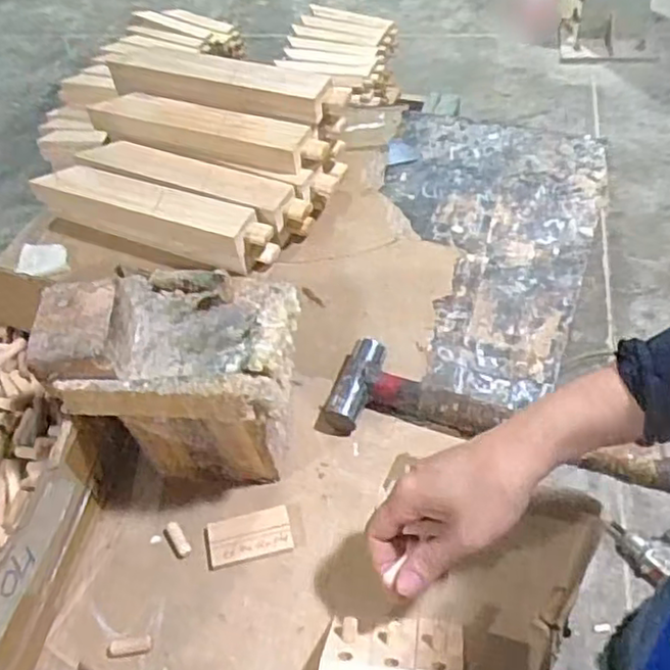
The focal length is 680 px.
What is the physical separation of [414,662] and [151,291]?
327 mm

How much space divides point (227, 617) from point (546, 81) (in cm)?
236.9

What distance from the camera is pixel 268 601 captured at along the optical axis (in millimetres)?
514

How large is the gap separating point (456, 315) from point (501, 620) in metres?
0.287

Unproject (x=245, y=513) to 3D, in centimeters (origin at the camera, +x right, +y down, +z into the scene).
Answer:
(-7.3, 14.5, 55.8)

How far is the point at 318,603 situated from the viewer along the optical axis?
51.5cm

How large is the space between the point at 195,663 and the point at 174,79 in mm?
602

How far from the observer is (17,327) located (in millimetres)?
646

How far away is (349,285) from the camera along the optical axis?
0.708 metres

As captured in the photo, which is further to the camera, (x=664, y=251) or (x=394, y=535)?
(x=664, y=251)

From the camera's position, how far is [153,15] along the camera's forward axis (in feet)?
7.371

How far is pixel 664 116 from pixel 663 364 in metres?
2.159

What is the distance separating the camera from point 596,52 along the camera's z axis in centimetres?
247.6

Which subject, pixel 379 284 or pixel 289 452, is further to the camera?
pixel 379 284

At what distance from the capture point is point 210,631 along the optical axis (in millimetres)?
502

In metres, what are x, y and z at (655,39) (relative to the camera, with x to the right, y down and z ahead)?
(1.155, -1.067, 2.469)

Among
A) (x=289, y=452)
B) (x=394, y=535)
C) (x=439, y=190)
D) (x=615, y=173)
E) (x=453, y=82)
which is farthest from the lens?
(x=453, y=82)

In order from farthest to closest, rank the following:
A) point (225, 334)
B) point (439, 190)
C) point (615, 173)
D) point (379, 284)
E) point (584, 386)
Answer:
point (615, 173) → point (439, 190) → point (379, 284) → point (225, 334) → point (584, 386)

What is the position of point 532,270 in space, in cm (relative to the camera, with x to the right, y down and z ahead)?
(20.1, -6.6, 69.5)

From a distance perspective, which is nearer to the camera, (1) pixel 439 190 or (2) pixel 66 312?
(2) pixel 66 312

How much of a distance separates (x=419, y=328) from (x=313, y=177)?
20.1 cm

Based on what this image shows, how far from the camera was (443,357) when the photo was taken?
25.15 inches

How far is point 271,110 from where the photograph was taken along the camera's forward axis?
74.4 cm
